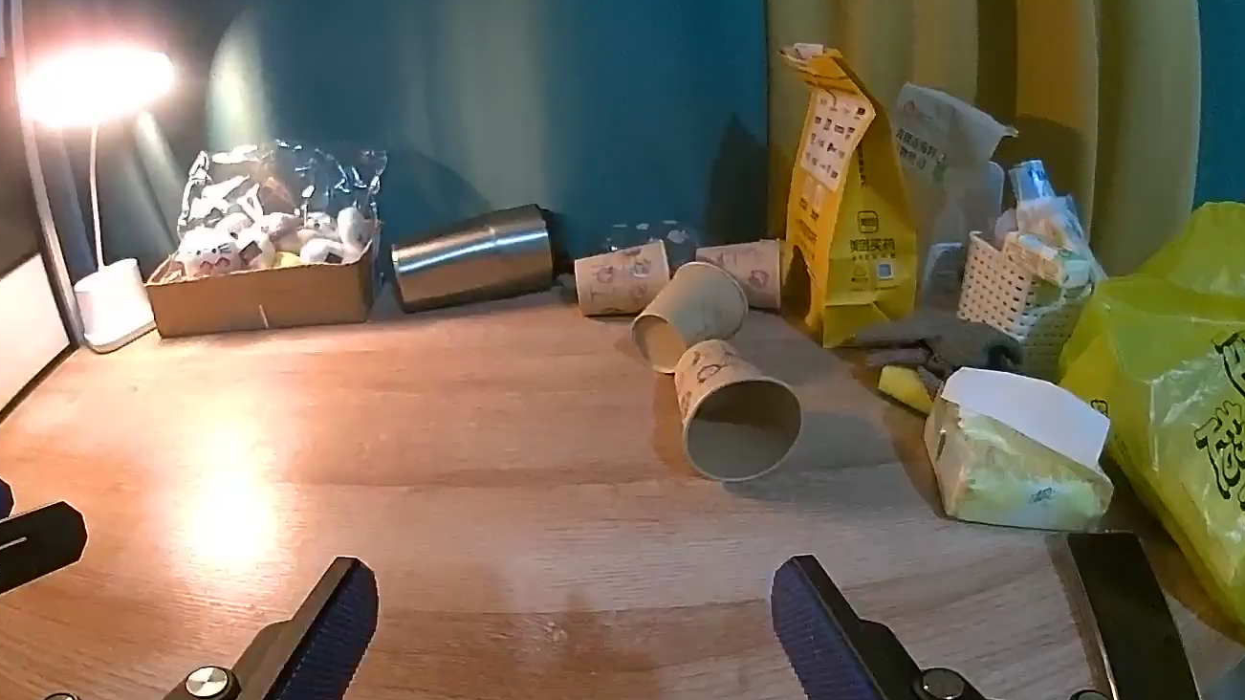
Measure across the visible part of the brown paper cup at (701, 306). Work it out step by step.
True size ≈ 10.0 cm
Edge pixels: (647, 361), (731, 277)
Apparent size = √((731 - 647)² + (361 - 277)²) = 119 px
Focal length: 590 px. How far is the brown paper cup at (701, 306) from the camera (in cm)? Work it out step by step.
Depth = focal length × true size / apparent size = 590 × 10.0 / 119 = 49.6 cm
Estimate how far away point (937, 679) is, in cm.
6.9
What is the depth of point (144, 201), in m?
0.535
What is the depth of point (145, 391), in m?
0.454
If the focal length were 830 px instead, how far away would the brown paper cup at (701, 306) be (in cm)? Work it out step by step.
Depth = focal length × true size / apparent size = 830 × 10.0 / 119 = 69.7 cm
